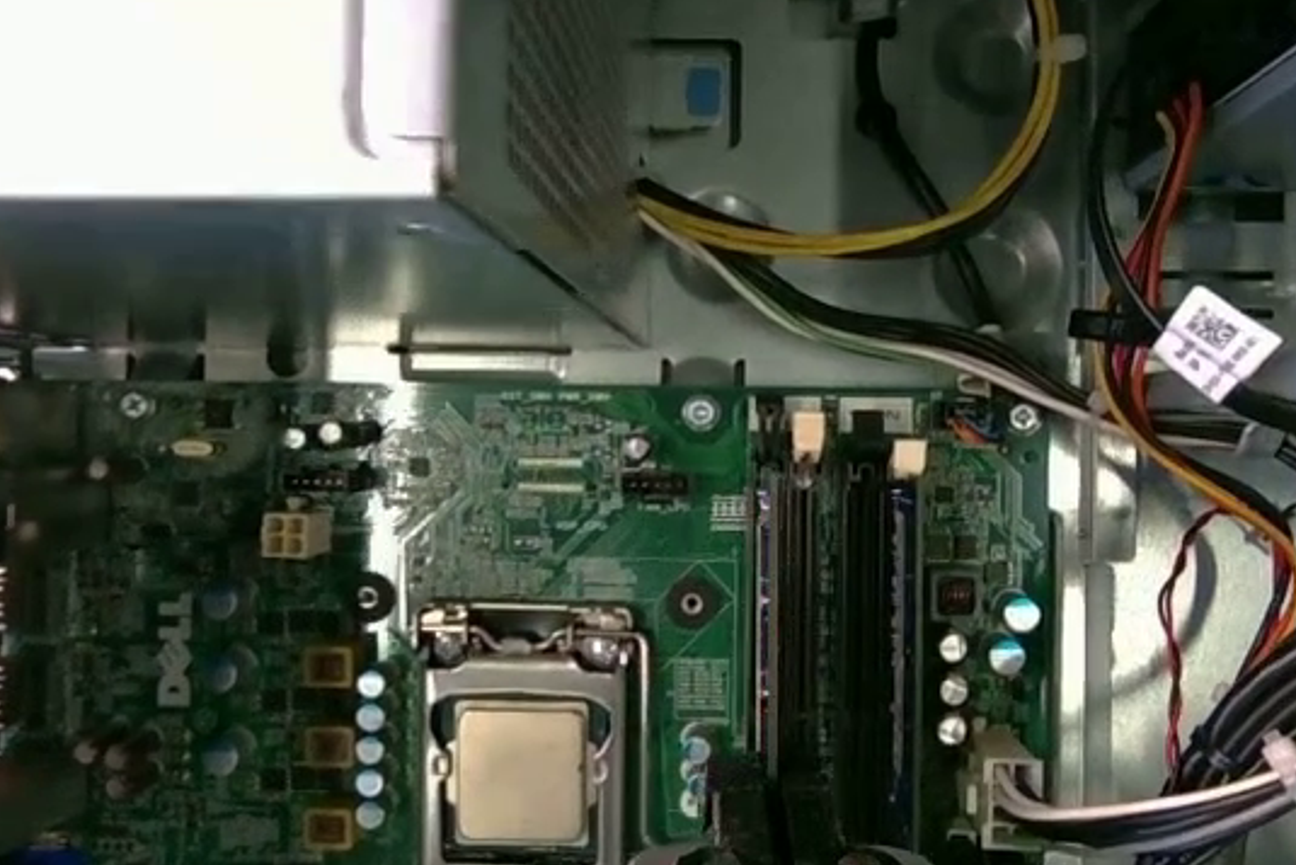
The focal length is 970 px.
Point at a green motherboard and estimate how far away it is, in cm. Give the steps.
Position in the image: (369, 650)
Endpoints: (31, 687), (1044, 673)
Apparent span = sqrt((1044 - 31)^2 + (687 - 673)^2) = 1013 px
Actual span: about 23.4 cm
Depth = focal length * actual span / apparent span = 970 * 23.4 / 1013 = 22.4 cm
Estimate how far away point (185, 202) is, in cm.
8.1
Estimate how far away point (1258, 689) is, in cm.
15.8
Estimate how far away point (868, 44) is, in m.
0.227
